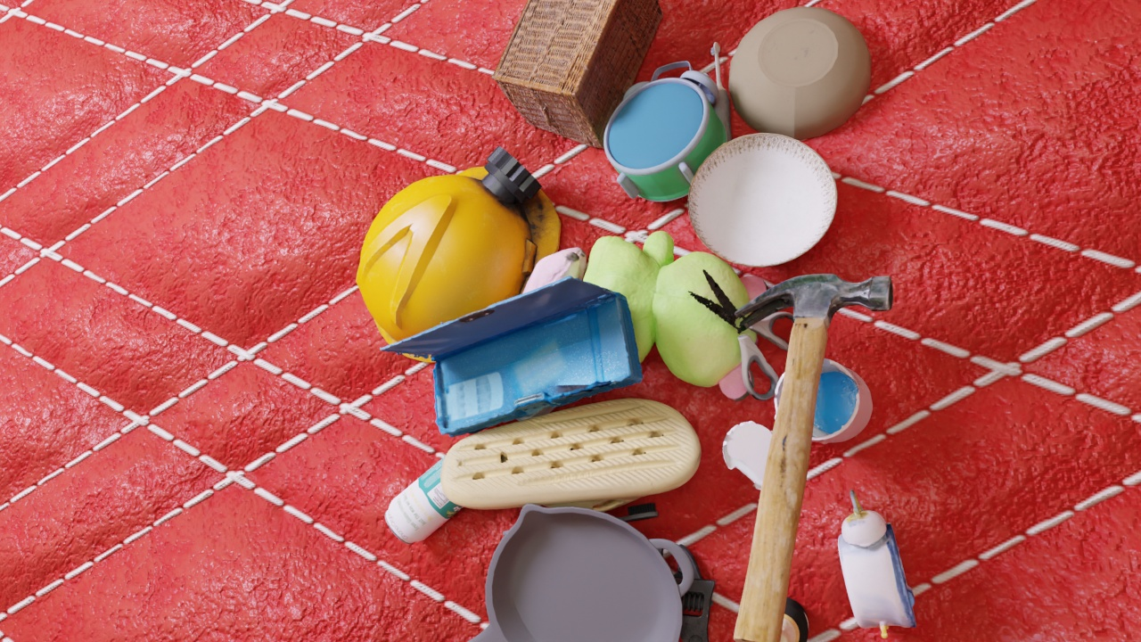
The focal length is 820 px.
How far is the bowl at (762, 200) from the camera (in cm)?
84.2
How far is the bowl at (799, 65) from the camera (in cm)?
88.0
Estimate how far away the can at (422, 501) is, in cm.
87.6
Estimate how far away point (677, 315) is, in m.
0.774
